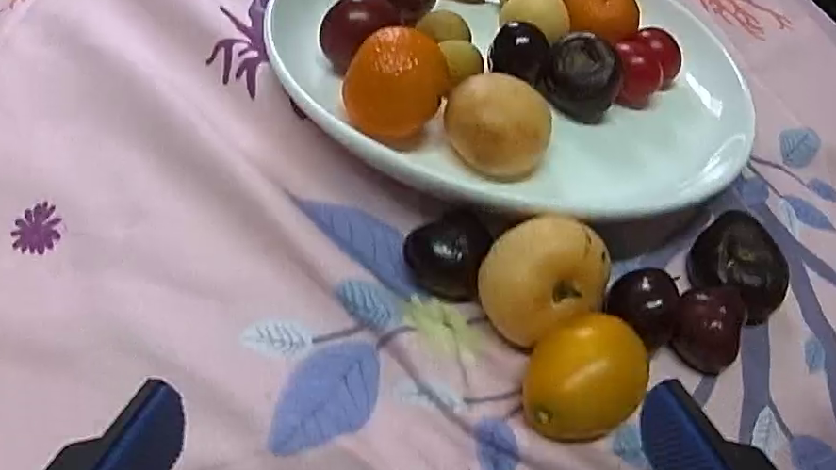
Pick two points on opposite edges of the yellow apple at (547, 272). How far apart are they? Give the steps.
Physical size ≈ 4.6 cm
Edges: (482, 310), (602, 242)
Size in the image = sqrt((602 - 482)^2 + (310 - 242)^2) = 138 px
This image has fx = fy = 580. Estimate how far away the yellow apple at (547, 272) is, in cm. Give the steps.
Distance = focal length * physical size / size in the image = 580 * 4.6 / 138 = 19.3 cm
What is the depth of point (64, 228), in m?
0.208
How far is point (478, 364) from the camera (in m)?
0.190
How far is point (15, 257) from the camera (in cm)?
19.6
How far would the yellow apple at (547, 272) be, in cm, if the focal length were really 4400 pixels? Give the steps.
Distance = focal length * physical size / size in the image = 4400 * 4.6 / 138 = 146.7 cm
